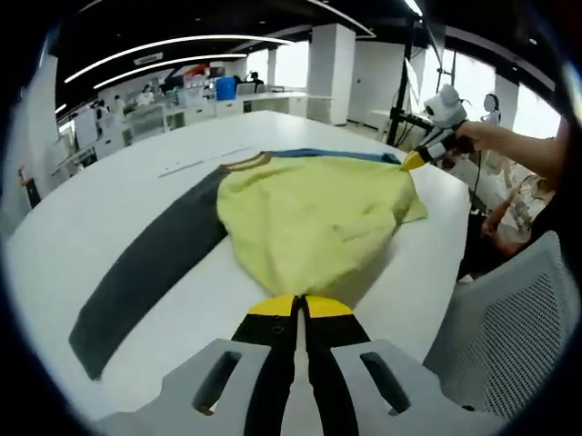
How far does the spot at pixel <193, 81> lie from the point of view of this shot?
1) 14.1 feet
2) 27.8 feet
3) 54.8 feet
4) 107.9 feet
1
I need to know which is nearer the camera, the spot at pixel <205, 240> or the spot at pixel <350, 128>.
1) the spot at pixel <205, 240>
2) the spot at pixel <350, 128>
1
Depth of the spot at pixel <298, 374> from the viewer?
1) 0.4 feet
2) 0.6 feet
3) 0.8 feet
1
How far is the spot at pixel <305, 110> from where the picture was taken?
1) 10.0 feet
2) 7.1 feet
1
